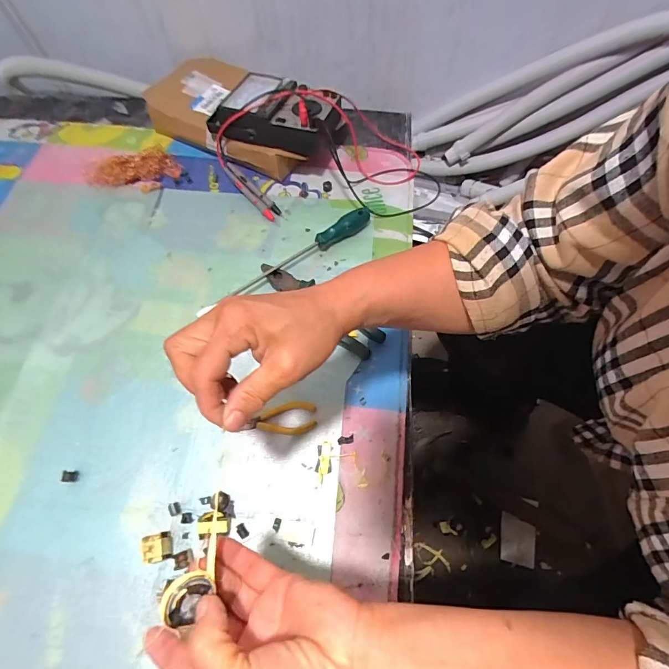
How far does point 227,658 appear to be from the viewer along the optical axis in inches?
7.89

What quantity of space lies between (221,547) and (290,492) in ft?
0.597

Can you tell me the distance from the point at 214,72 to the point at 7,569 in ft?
2.674

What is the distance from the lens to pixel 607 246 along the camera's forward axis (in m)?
0.265

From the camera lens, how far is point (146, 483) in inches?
17.60

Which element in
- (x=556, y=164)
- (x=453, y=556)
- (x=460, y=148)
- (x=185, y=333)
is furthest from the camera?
(x=460, y=148)

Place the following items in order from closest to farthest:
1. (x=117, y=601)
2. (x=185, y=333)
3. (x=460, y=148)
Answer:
1. (x=185, y=333)
2. (x=117, y=601)
3. (x=460, y=148)

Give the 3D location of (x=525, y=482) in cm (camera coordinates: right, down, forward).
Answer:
(34.1, 26.5, 70.7)

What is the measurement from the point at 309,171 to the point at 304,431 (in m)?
0.442

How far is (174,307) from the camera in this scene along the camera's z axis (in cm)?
55.3

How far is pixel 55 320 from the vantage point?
542 mm

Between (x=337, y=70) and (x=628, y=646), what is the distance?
0.915 meters

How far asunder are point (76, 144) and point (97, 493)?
1.983ft

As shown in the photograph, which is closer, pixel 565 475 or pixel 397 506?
pixel 397 506

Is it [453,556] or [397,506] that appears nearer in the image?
[397,506]

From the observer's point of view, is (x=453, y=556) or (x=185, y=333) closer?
(x=185, y=333)

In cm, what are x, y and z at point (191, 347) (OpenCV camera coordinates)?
(-9.7, 0.9, 26.6)

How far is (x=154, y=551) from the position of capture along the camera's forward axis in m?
0.395

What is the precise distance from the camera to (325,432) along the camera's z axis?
1.524ft

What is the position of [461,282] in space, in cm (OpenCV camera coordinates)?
(9.6, -4.0, 30.0)

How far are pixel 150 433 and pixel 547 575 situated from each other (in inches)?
25.98

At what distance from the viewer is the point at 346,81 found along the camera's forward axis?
810mm

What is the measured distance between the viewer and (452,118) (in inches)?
31.81
